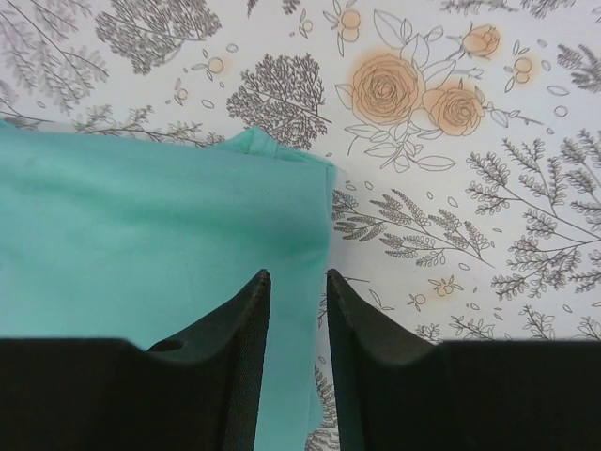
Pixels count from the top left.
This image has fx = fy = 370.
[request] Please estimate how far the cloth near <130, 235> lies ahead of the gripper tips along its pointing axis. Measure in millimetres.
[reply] 46 mm.
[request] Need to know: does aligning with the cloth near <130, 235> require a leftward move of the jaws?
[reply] Yep.
